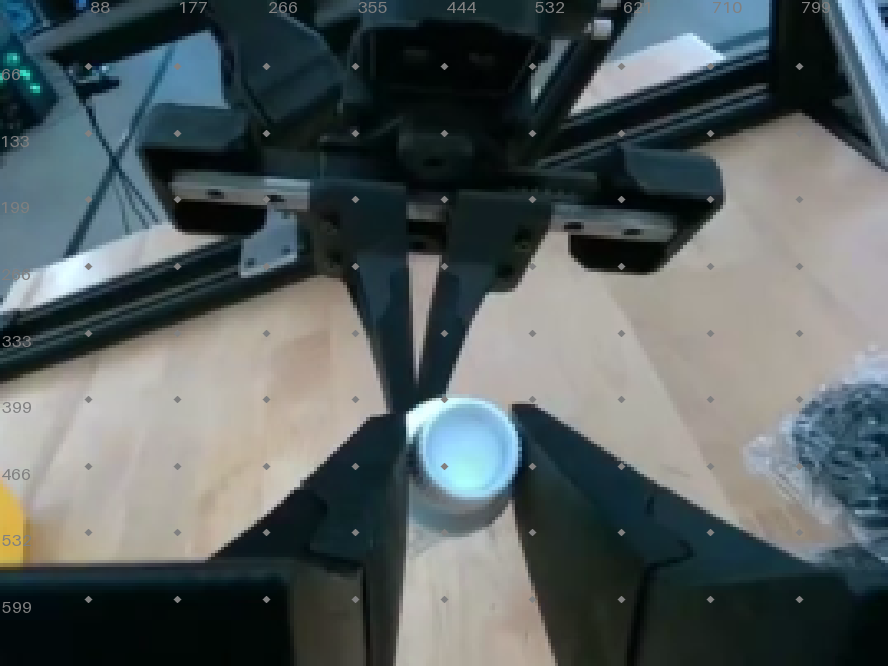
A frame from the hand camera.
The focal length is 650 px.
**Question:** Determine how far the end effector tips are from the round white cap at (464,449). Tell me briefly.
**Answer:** Close to 0.012 m.

